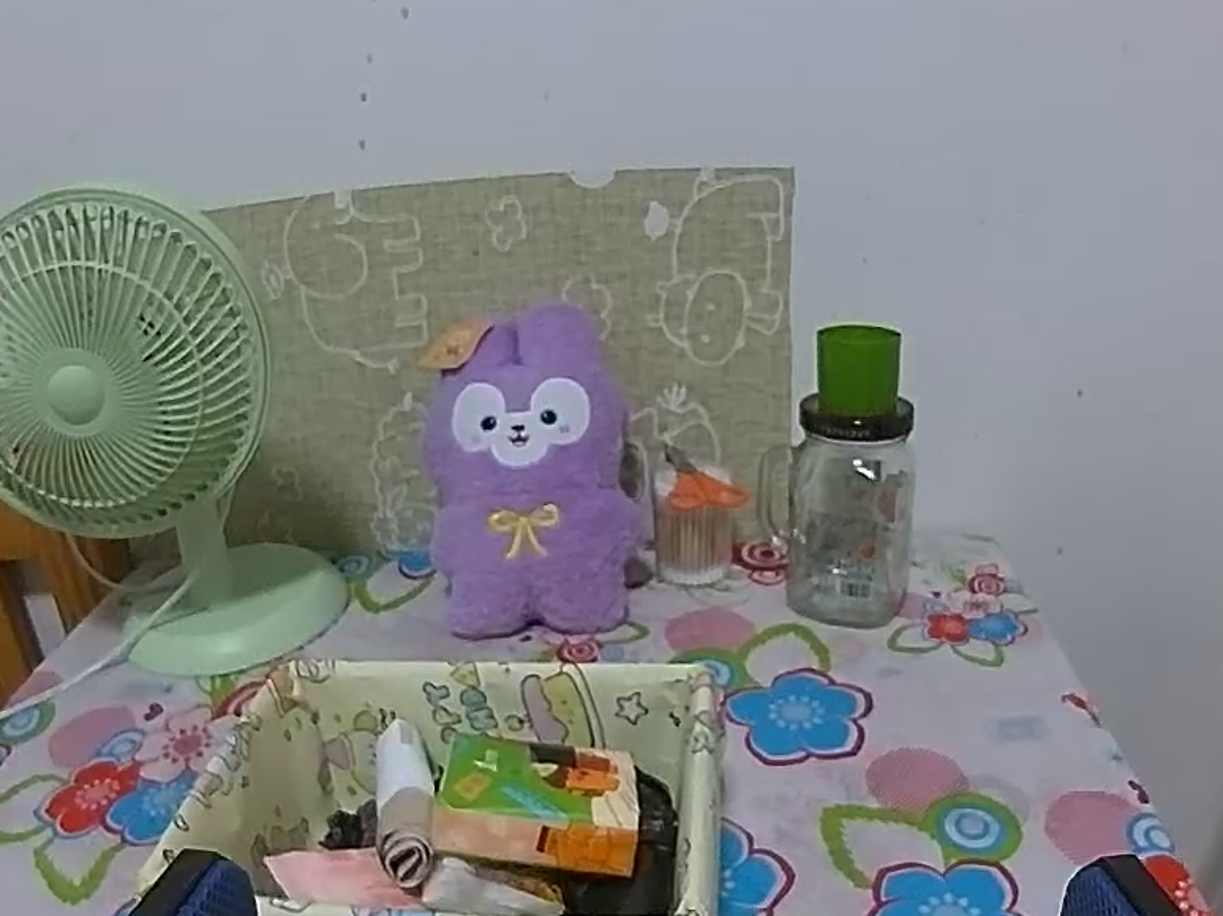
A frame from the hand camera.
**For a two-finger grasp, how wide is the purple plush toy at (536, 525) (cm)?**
12.5 cm

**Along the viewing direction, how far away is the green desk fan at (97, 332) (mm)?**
Depth: 458 mm.

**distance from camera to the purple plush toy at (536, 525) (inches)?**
It's roughly 24.0 in from the lens.

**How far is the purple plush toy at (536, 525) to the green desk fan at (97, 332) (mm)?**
295 mm

